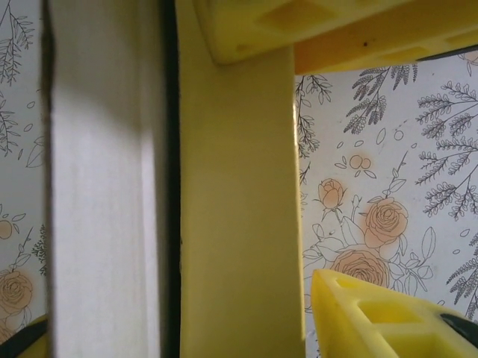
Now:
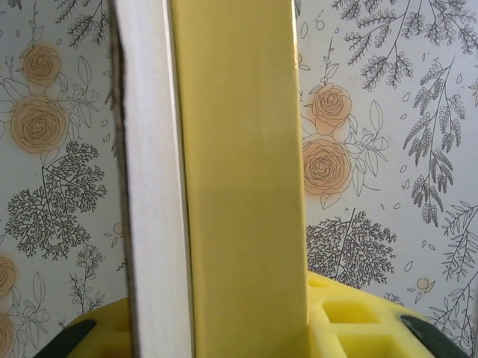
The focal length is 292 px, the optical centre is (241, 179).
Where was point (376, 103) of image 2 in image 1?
[432, 230]
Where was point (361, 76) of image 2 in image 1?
[425, 199]
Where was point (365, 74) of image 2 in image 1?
[430, 198]
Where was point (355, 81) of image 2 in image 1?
[418, 202]
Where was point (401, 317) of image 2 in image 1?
on the gripper
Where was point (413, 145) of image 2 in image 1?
[457, 282]
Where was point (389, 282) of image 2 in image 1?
out of view
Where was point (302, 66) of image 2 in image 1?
[368, 171]
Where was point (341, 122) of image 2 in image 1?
[391, 240]
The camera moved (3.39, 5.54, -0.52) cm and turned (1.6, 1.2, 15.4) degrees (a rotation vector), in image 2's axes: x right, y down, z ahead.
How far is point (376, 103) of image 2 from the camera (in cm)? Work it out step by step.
In image 1: (432, 230)
Lens distortion: small
Without the rotation = (432, 230) rotated by (-1.6, -1.2, -15.4) degrees = (432, 186)
Shift in y = 186 - 103 = 83 px
Pixels from centre = 186 - 179 = 7 px
Depth = (focal length * move down - pixels from centre * move ahead) / shift = (292 * 5.54 - 7 * (-0.52)) / 83 = (1617.68 - (-3.64)) / 83 = 1621.32 / 83 = 19.5 cm
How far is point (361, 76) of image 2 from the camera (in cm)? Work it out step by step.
In image 1: (425, 199)
Lens distortion: small
Without the rotation = (425, 199) rotated by (-1.6, -1.2, -15.4) degrees = (416, 159)
Shift in y = 159 - 76 = 83 px
Pixels from centre = 159 - 179 = -20 px
Depth = (focal length * move down - pixels from centre * move ahead) / shift = (292 * 5.54 - (-20) * (-0.52)) / 83 = (1617.68 - 10.4) / 83 = 1607.28 / 83 = 19.4 cm
